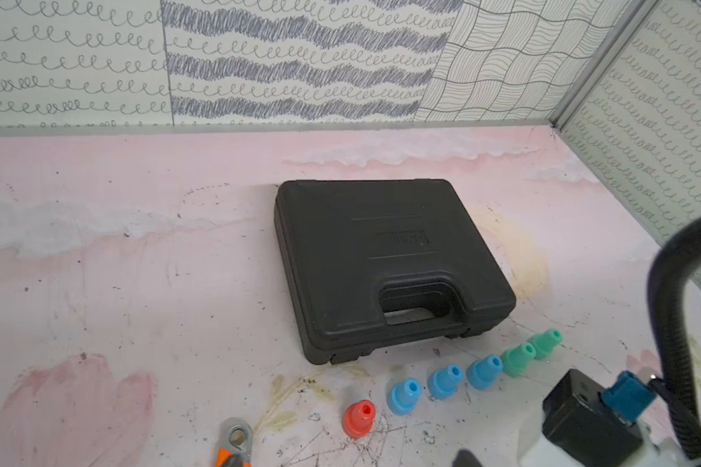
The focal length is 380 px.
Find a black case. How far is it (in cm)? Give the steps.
Pixel: (381, 246)
Edges: (378, 180), (411, 340)
Size in pixels = √((411 − 378)² + (340 − 180)²) = 163 px
Real size ≈ 18.2 cm
Depth = focal length × real size / size in pixels = 380 × 18.2 / 163 = 42.4 cm
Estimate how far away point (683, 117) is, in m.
0.682
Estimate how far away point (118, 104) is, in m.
0.491
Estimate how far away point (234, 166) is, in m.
0.503
